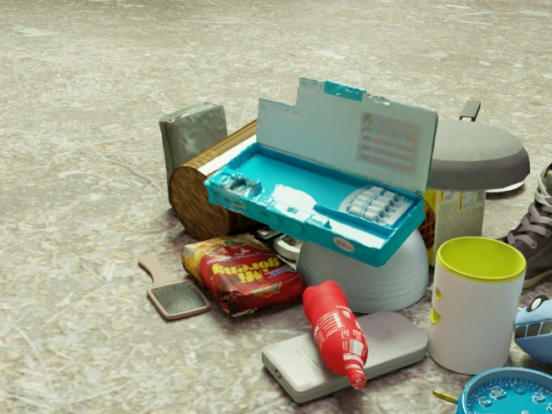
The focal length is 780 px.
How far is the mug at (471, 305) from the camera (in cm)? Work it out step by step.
Opposite edges: (484, 237), (467, 374)
Real size parallel to the image plane ≈ 13.1 cm
Apparent size = √((484 - 467)² + (374 - 237)²) = 138 px
Distance from the camera = focal length · real size / apparent size = 780 · 13.1 / 138 = 74.0 cm
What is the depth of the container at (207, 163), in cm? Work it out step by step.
Opposite edges: (250, 121), (249, 230)
Real size parallel to the image plane ≈ 13.4 cm
Apparent size = √((250 - 249)² + (230 - 121)²) = 109 px
Distance from the camera = focal length · real size / apparent size = 780 · 13.4 / 109 = 95.9 cm
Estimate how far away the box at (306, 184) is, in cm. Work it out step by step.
Opposite edges: (232, 157), (418, 226)
Real size parallel to the image plane ≈ 20.9 cm
Apparent size = √((418 - 232)² + (226 - 157)²) = 198 px
Distance from the camera = focal length · real size / apparent size = 780 · 20.9 / 198 = 82.3 cm
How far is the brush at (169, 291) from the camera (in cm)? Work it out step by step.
Opposite edges: (139, 256), (193, 315)
Real size parallel to the image plane ≈ 8.5 cm
Apparent size = √((193 - 139)² + (315 - 256)²) = 80 px
Distance from the camera = focal length · real size / apparent size = 780 · 8.5 / 80 = 82.9 cm
